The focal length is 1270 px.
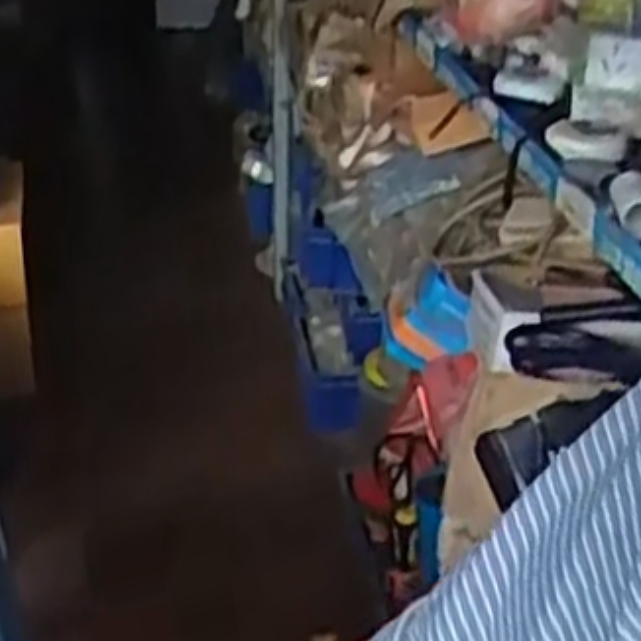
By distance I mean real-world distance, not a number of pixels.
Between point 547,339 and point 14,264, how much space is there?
1.55 meters

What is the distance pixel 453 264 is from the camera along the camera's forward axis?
1.33 meters

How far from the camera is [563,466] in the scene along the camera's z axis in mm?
373

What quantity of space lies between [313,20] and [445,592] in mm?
2016

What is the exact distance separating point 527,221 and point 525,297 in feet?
0.67

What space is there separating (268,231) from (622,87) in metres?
2.02

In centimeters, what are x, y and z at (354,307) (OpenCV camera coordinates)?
(5.8, -2.1, 215.4)

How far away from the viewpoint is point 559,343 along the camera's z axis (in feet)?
3.43

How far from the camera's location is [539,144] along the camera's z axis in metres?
0.98

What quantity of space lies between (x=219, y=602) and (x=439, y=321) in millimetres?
898

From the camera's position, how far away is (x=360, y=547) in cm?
215.4

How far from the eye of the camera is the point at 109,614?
1.98 metres

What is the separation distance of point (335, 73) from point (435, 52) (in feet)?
2.49

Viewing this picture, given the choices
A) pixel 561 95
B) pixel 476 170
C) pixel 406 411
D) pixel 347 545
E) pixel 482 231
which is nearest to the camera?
pixel 561 95

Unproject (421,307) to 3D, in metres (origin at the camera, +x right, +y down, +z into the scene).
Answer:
(0.109, -0.014, 1.368)

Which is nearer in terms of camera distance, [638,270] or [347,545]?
[638,270]

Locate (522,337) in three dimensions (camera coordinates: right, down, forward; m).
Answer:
(0.166, 0.014, 1.047)

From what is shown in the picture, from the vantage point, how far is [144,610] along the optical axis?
2.02 metres

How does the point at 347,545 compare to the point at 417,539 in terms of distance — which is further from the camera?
the point at 347,545

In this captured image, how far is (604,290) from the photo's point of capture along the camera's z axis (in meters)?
1.08

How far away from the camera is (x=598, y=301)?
42.19 inches

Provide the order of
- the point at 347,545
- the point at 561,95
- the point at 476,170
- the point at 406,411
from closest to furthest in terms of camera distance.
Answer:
1. the point at 561,95
2. the point at 476,170
3. the point at 406,411
4. the point at 347,545
